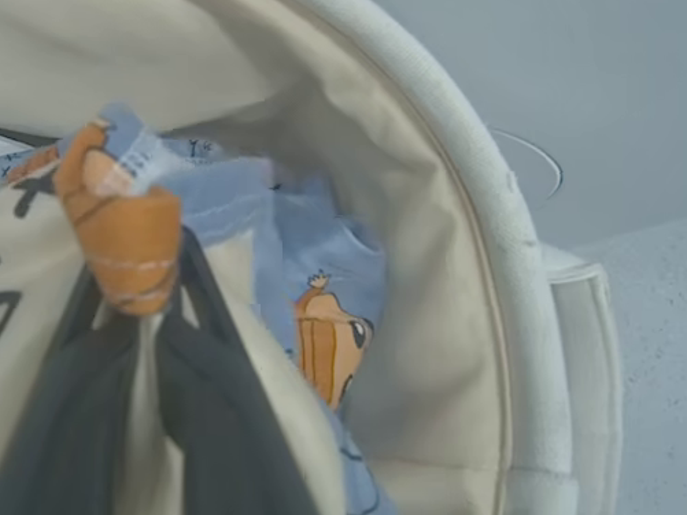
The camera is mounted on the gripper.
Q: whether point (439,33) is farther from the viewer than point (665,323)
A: no
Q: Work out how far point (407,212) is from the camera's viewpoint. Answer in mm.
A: ~199 mm
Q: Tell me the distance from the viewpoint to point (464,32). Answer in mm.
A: ~229 mm
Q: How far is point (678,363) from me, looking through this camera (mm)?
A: ~536 mm
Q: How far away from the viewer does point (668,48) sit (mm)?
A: ~222 mm
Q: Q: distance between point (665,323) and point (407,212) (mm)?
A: ~398 mm
